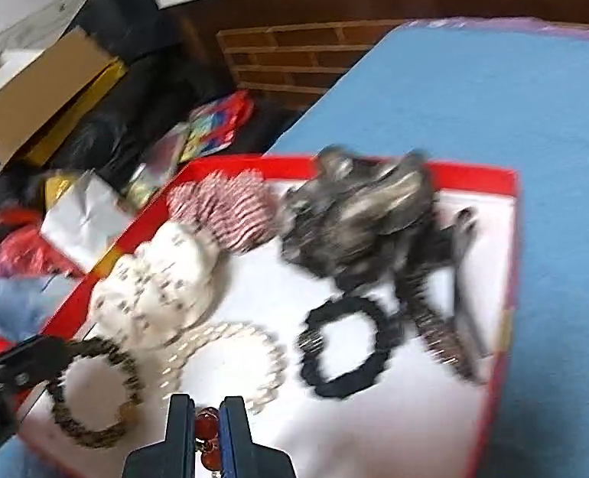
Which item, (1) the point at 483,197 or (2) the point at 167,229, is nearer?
(2) the point at 167,229

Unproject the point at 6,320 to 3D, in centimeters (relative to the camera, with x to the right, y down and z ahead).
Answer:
(-57.8, 15.9, 81.1)

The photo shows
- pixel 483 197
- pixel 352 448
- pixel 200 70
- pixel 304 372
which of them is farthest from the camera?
pixel 200 70

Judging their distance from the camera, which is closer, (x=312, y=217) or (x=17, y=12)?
(x=312, y=217)

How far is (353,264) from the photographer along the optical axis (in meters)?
0.253

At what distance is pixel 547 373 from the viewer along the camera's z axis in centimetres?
20.9

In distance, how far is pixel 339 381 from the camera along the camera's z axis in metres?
0.224

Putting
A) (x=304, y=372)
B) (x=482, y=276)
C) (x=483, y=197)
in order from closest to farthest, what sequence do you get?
(x=304, y=372)
(x=482, y=276)
(x=483, y=197)

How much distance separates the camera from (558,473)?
0.554 ft

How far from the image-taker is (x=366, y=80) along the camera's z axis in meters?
0.527

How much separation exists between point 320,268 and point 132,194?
0.810 metres

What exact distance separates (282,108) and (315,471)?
1012 mm

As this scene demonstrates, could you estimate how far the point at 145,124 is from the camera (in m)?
1.017

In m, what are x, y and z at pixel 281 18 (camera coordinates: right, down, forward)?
(-0.011, -0.488, 0.965)

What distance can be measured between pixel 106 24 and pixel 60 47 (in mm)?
310

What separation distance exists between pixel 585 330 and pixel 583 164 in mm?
164

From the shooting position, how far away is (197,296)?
0.271 metres

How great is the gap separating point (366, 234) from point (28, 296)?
2.567ft

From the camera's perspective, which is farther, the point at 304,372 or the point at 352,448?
the point at 304,372

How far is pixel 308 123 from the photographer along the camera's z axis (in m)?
0.481

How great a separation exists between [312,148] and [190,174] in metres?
0.118

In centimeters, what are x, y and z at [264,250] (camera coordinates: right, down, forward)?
(-2.0, 0.8, 31.8)

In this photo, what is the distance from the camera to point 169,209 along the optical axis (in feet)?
1.206
